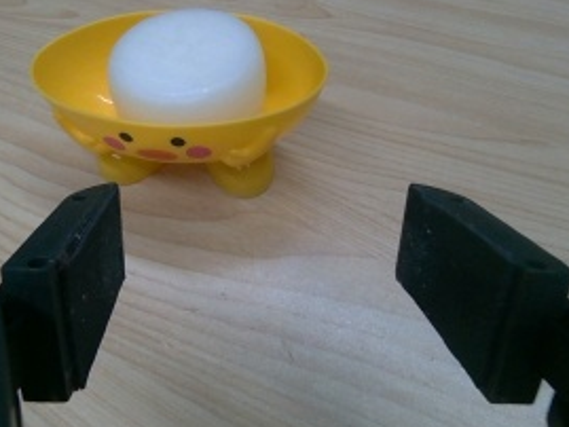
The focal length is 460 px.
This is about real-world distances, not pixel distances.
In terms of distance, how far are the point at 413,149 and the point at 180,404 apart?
0.523 ft

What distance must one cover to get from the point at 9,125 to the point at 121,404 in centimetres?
17.3

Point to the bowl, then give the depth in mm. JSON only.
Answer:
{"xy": [64, 64], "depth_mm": 199}

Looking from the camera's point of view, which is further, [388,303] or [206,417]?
[388,303]

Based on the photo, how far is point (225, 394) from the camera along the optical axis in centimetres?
16.8

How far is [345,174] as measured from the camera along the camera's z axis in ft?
0.741

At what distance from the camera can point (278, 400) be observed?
0.168 metres

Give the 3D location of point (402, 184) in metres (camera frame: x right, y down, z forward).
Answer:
(0.054, -0.014, 0.224)

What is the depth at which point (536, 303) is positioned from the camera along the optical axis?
7.5 centimetres

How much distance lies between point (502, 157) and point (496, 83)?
5.4cm

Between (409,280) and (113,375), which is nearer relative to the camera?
(409,280)

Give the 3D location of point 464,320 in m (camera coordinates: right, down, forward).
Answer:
(0.031, 0.019, 0.087)

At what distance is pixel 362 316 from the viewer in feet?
0.613

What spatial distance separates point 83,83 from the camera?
205mm

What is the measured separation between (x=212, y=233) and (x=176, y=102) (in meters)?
0.063

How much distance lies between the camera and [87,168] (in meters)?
0.225

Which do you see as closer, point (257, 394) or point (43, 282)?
point (43, 282)

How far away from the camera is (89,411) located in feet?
0.531
